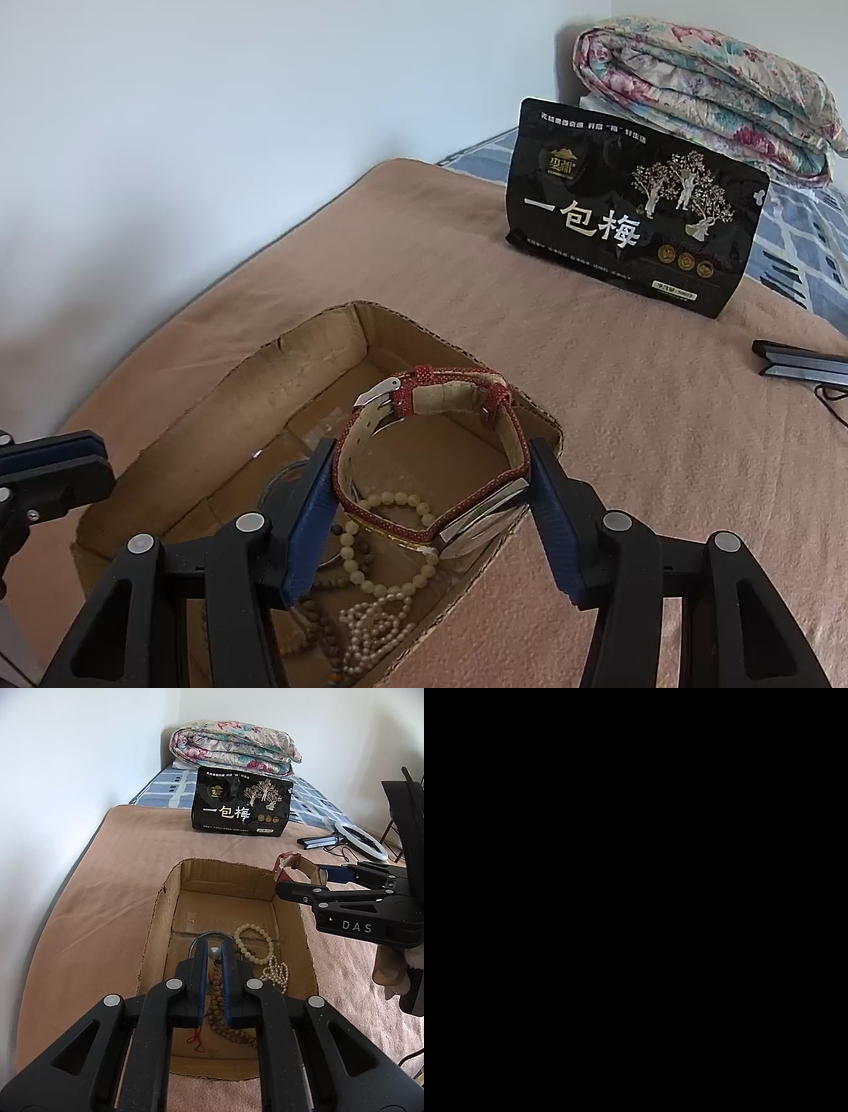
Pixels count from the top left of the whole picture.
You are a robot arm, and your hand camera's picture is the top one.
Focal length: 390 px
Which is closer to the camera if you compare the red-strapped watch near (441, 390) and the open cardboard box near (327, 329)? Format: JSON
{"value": "red-strapped watch"}

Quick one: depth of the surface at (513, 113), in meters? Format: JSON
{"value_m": 0.726}

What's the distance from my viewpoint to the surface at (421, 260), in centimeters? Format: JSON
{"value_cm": 38.1}

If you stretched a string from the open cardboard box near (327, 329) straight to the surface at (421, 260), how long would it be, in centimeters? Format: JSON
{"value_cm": 15.7}

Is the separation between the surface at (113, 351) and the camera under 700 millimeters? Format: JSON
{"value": true}

